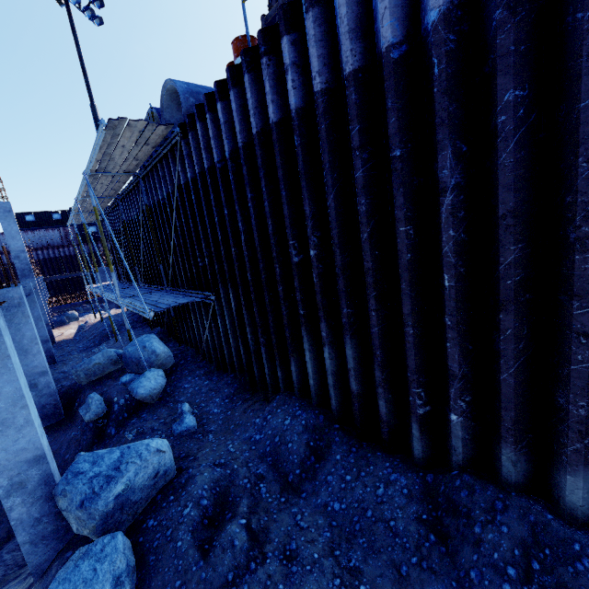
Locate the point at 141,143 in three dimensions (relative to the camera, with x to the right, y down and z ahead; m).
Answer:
(-3.82, -3.77, 7.34)

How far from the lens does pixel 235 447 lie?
5.36 meters

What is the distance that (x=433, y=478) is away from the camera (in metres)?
3.65

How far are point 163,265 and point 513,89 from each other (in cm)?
1056

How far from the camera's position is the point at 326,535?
12.0ft

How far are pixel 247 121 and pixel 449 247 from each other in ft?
13.5

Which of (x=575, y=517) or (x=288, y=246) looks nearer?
(x=575, y=517)

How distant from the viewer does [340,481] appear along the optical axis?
4.18 m

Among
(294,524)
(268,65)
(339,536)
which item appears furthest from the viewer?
(268,65)

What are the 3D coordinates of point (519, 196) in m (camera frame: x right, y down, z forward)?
(1.90, -0.83, 2.48)

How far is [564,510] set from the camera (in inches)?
109

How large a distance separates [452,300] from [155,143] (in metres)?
7.86

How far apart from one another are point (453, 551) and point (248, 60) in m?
6.96

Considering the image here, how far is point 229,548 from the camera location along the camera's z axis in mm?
3619

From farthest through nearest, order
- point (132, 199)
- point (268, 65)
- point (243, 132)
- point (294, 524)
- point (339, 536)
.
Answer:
point (132, 199), point (243, 132), point (268, 65), point (294, 524), point (339, 536)

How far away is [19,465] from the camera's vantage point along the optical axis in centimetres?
436

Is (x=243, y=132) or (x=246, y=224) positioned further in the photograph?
(x=246, y=224)

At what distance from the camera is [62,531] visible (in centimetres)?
473

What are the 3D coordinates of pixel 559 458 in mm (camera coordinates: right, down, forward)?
(2460, 1527, 2738)

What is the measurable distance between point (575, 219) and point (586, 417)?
1647 millimetres

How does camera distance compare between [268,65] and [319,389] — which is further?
[319,389]

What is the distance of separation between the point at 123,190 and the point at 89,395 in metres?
8.07

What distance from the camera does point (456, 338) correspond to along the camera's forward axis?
10.3 feet
